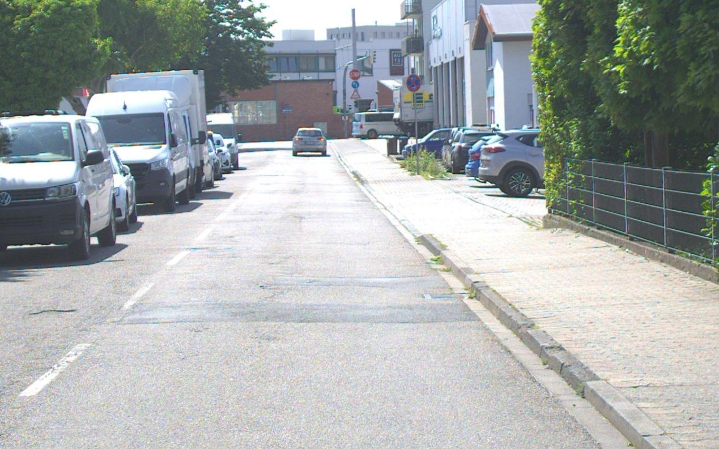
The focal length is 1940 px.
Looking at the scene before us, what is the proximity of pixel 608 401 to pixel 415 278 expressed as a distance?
33.6 feet

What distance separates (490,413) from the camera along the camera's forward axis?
1118cm

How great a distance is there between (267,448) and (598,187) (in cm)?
1760

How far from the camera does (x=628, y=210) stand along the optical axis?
2410 centimetres

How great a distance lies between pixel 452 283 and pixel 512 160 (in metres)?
26.0

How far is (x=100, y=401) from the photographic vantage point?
11.6 m

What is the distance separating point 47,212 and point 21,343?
965cm

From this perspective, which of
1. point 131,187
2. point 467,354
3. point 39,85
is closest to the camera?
point 467,354

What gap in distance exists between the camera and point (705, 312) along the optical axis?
15.7m

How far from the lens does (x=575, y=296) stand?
1752cm

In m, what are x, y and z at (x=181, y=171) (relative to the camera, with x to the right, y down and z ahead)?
(-3.68, -1.09, 40.04)

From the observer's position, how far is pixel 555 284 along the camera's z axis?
19.2 m

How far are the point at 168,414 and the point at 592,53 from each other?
52.4 ft

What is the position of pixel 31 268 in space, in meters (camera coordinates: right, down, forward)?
(-4.14, 0.55, 24.53)

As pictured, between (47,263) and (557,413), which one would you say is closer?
(557,413)

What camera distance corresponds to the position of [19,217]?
980 inches

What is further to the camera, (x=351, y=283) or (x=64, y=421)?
(x=351, y=283)

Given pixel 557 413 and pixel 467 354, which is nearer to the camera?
pixel 557 413

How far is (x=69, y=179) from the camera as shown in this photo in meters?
25.1

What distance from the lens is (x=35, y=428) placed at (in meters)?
10.6

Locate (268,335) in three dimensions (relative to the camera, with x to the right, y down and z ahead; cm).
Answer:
(-73, 88, 1556)

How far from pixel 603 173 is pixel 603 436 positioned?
53.3ft

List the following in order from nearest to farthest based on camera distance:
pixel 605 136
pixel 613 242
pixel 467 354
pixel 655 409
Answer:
pixel 655 409, pixel 467 354, pixel 613 242, pixel 605 136
